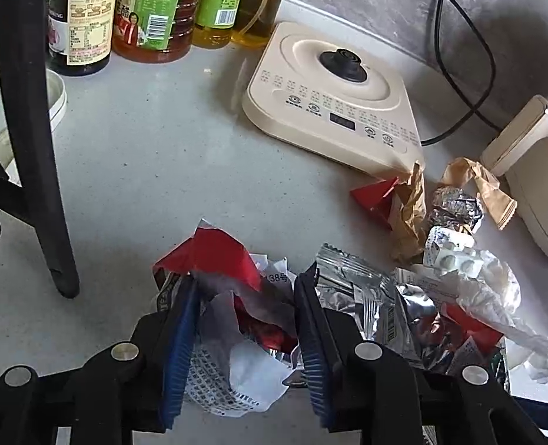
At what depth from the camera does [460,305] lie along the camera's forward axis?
19.8cm

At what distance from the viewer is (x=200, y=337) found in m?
0.11

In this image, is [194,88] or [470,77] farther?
[470,77]

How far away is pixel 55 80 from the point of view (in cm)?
22.4

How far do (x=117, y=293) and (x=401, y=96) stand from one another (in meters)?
0.34

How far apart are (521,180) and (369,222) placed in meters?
0.25

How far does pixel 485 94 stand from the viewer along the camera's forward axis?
36.3cm

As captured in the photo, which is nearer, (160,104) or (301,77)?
(160,104)

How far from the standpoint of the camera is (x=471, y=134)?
446mm

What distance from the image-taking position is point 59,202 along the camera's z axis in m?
0.11

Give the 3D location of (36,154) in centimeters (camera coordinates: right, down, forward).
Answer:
(-6.7, -1.8, 8.5)

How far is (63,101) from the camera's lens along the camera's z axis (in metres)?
0.22

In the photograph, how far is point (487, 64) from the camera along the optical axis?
40.3cm

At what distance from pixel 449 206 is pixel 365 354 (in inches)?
9.49

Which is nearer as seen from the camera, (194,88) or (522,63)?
(194,88)

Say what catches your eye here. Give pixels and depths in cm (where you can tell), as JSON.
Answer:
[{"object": "silver foil packet", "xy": [362, 294], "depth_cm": 19.0}, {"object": "white tray", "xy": [26, 118], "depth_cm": 7.5}, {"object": "cream induction cooker", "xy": [333, 100], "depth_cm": 31.3}, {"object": "black wire rack", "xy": [21, 64]}, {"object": "grey countertop", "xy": [139, 182], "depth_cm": 22.2}, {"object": "crumpled red-and-white wrapper", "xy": [239, 335], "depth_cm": 10.5}]

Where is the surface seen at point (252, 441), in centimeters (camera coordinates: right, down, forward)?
(-0.8, 10.9, 15.6)

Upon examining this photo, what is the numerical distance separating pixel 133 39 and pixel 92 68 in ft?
0.16
